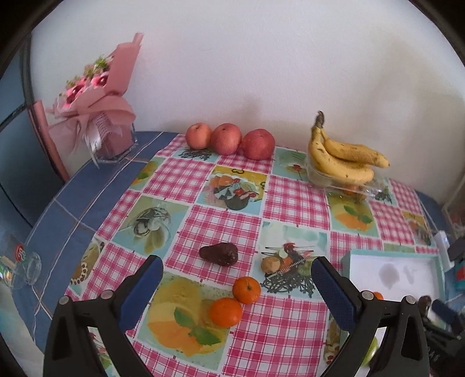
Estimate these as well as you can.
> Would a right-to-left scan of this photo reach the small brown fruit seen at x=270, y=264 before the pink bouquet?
Yes.
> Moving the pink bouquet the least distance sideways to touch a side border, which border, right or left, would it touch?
Left.
